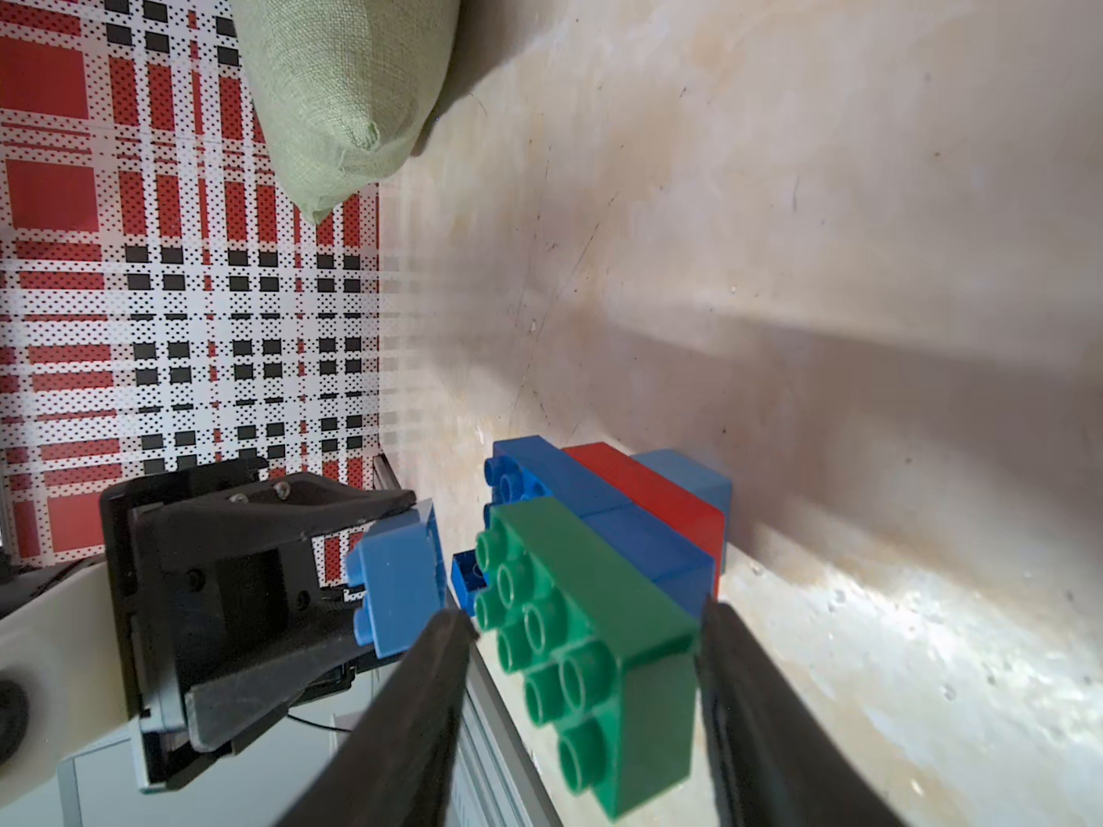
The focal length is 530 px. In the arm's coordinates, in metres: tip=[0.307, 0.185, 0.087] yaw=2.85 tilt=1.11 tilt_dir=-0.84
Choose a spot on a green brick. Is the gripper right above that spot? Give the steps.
Green brick: pixel (600, 634)
Going straight down, the gripper lands at: (579, 649)
Error right in the image ≈ 0.008 m
Error up in the image ≈ 0.007 m
Image right, in the arm's axes = (cos(yaw), sin(yaw)) = (cos(2.85), sin(2.85)) = (-0.958, 0.287)
Image up, in the arm's axes = (-sin(yaw), cos(yaw)) = (-0.287, -0.958)
Move = error right × image right + error up × image up = 0.008 × (-0.958, 0.287) + 0.007 × (-0.287, -0.958) = (-0.010, -0.004) m
Goal = tip + move = (0.307, 0.185) + (-0.010, -0.004) = (0.297, 0.181) m
Distance to move = √((-0.010)² + (-0.004)²) = 0.011 m
Lined up (within 0.02 m)? 0.011 < 0.02, so yes
